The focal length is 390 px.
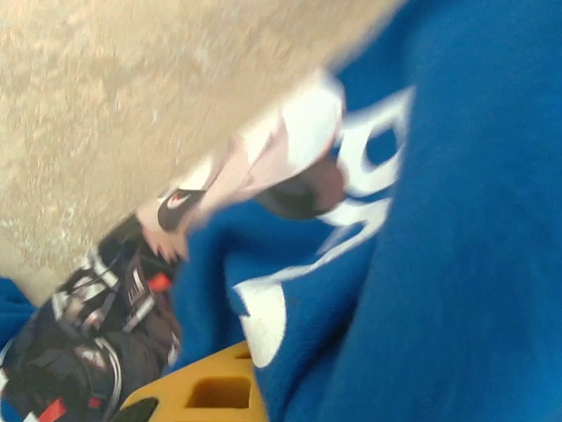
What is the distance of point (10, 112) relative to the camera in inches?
9.61

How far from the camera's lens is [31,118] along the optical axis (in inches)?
9.61

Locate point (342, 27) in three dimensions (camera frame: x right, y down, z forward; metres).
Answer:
(0.045, -0.133, 0.282)

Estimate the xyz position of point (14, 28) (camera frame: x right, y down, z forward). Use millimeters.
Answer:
(-181, -124, 261)

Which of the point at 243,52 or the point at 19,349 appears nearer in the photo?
the point at 19,349

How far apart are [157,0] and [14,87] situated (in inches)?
4.44

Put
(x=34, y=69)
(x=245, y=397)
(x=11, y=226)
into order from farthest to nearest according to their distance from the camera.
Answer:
(x=34, y=69) → (x=11, y=226) → (x=245, y=397)

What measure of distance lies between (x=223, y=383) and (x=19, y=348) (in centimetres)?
13.9

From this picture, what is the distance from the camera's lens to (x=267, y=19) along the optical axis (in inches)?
10.97

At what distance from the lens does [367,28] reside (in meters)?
0.285

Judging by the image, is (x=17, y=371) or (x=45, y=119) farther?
(x=45, y=119)

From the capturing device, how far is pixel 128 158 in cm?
24.2

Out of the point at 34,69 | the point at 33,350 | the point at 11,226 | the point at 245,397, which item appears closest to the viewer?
the point at 245,397

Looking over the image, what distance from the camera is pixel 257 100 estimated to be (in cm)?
26.0

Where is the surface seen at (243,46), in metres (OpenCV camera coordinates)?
(-0.026, -0.114, 0.271)

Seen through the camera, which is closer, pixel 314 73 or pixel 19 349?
pixel 19 349

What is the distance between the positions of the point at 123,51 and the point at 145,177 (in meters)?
0.093

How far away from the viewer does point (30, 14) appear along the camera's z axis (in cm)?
26.4

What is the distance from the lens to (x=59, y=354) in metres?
0.153

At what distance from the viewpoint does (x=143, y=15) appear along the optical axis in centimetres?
27.1

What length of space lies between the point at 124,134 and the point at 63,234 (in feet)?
0.231

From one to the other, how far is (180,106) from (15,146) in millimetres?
104

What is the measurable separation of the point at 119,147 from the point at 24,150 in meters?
0.057
